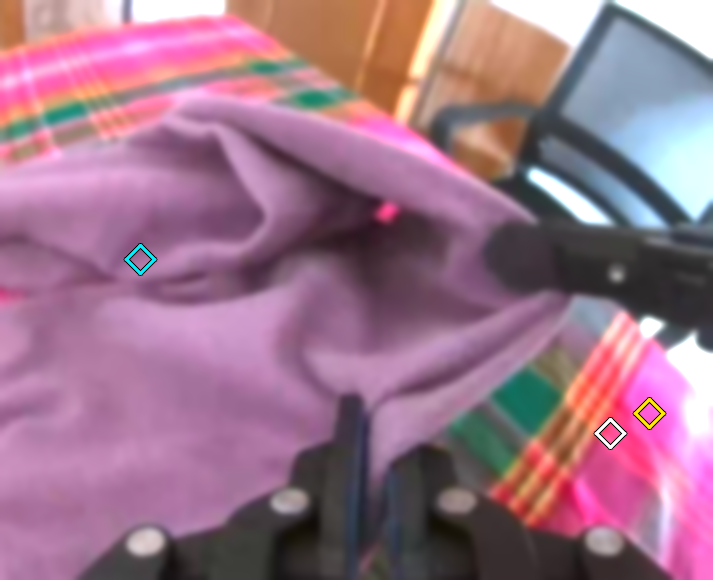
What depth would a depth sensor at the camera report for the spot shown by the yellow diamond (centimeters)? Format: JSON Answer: {"value_cm": 23.7}
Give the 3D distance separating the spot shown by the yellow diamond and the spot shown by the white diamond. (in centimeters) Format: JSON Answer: {"value_cm": 4.2}
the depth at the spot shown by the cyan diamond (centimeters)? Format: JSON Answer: {"value_cm": 18.6}
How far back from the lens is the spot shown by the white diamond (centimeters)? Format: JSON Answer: {"value_cm": 22.2}
